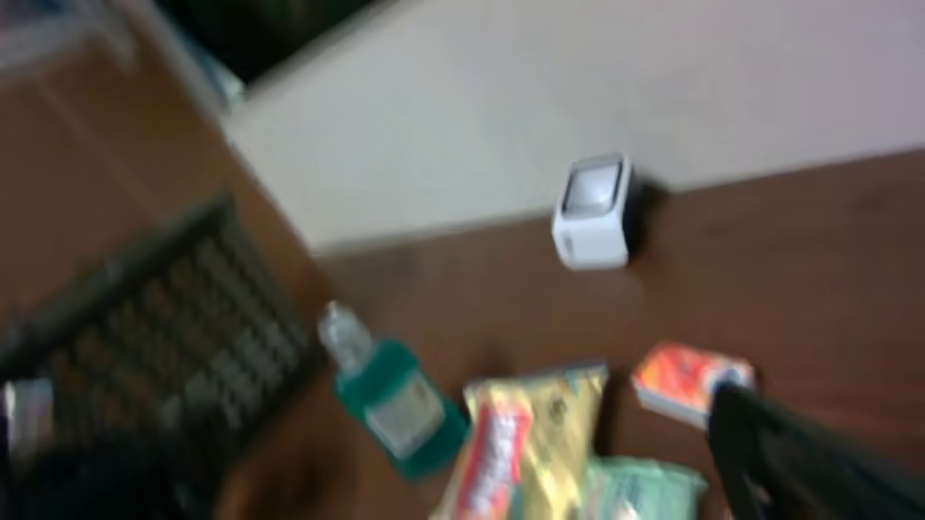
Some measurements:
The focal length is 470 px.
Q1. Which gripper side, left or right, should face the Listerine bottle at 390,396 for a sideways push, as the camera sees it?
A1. Left.

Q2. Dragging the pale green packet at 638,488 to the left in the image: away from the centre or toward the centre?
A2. Toward the centre.

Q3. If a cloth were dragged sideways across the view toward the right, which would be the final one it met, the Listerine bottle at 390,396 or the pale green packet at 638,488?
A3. The pale green packet.

